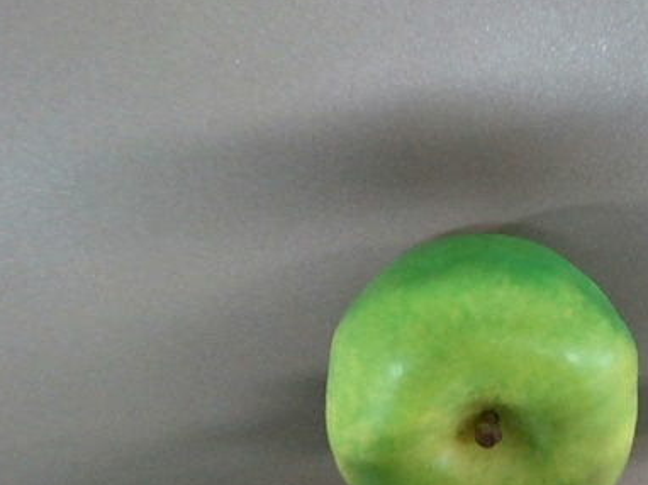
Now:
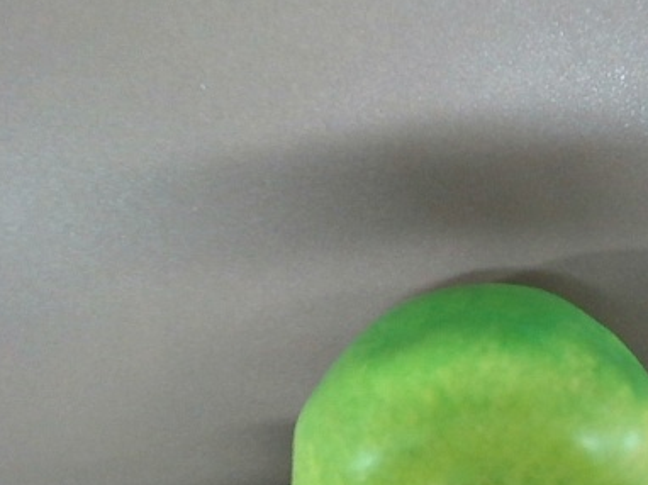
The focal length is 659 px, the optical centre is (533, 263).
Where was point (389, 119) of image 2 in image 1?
[404, 87]
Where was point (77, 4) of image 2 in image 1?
out of view
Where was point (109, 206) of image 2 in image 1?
[152, 169]
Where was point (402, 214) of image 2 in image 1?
[417, 169]
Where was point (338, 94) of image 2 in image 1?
[358, 65]
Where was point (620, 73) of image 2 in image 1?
[602, 44]
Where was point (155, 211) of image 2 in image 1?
[195, 172]
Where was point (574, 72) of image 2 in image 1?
[563, 43]
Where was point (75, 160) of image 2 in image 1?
[120, 128]
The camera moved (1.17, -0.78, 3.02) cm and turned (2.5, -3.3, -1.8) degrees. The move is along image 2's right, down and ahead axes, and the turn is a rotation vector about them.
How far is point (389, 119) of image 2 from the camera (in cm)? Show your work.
Same point in image 1: (404, 87)
Lens distortion: small
Without the rotation = (404, 87) rotated by (-2.5, 3.3, 1.8) degrees = (449, 116)
Shift in x = 449 - 389 = 60 px
Pixels from centre = 449 - 533 = -84 px
Depth = (focal length * move right - pixels from centre * move ahead) / shift = (659 * 1.17 - (-84) * 3.02) / 60 = (771.03 - (-253.68)) / 60 = 1024.71 / 60 = 17.1 cm
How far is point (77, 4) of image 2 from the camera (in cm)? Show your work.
Same point in image 1: out of view, so can't triangulate
Depth: about 17.0 cm
